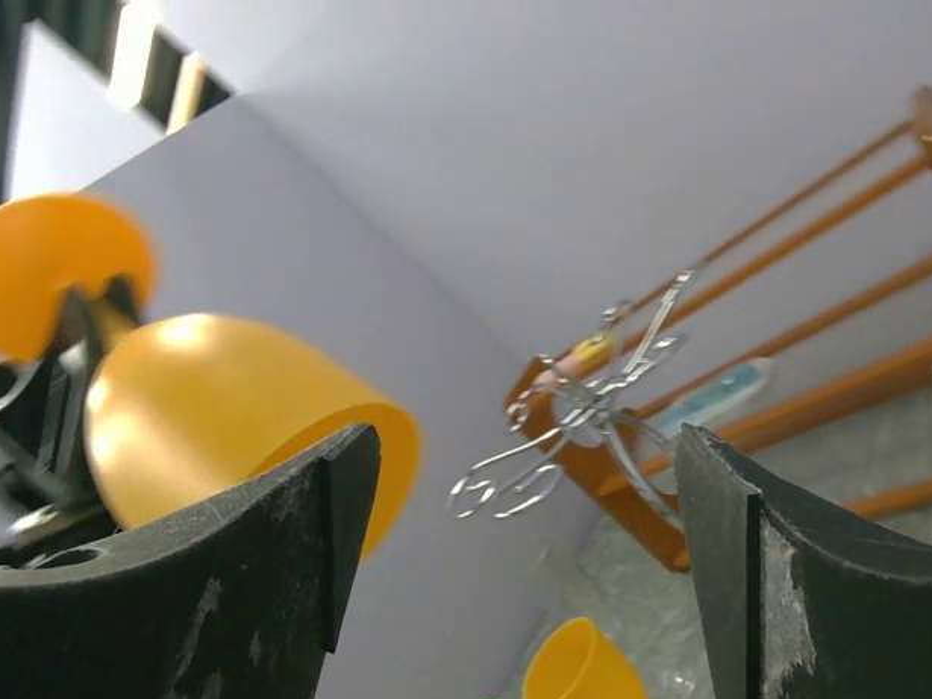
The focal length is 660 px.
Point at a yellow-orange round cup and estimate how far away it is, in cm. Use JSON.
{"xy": [581, 686], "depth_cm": 51.0}
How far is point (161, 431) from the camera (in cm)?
17.9
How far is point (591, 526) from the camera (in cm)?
108.6
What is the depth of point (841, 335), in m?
0.663
